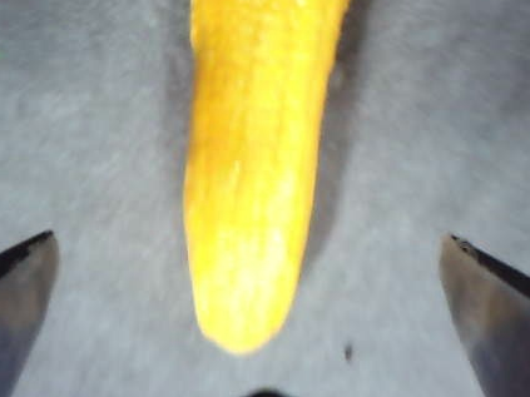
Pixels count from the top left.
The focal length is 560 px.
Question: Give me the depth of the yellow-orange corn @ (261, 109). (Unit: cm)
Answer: 14.6 centimetres.

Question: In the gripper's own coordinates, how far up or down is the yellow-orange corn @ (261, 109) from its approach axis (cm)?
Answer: Up by 2.7 centimetres.

